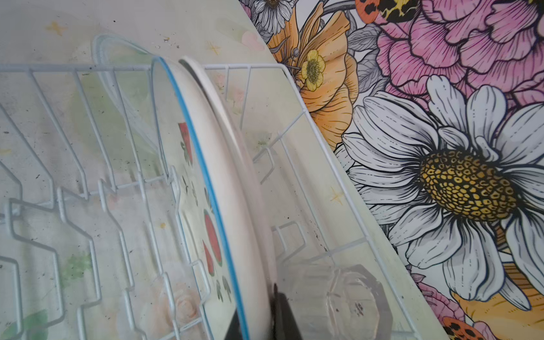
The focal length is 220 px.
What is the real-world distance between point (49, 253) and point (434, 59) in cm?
46.5

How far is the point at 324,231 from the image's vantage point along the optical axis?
0.328m

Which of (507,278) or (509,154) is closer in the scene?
(509,154)

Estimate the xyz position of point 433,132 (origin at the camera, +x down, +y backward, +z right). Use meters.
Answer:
(-0.045, -0.304, 0.215)

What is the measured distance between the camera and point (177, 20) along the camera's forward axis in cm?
39.1

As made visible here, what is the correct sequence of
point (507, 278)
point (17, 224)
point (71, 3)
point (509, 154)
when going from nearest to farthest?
point (17, 224) → point (509, 154) → point (507, 278) → point (71, 3)

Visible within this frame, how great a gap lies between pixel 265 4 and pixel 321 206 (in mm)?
406

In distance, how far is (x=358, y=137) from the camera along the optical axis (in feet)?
1.277

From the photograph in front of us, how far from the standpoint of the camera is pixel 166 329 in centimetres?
20.1

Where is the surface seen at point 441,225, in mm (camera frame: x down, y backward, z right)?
(76, -325, 247)

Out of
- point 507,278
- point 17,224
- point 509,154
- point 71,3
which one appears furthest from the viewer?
point 71,3

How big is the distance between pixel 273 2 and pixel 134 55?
0.288 metres

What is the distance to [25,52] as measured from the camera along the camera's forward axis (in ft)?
0.854

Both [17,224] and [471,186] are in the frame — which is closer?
[17,224]

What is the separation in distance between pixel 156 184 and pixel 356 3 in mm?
367

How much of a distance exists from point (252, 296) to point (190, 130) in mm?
57

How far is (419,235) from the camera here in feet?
1.158

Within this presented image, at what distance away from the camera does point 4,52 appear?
0.249 m

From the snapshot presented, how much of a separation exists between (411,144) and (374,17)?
17.6 centimetres

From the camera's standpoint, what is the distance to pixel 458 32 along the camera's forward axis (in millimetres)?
263

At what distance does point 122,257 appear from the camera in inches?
8.31

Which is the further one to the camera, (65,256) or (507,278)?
(507,278)

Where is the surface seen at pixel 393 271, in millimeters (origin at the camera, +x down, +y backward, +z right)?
(154, -350, 194)
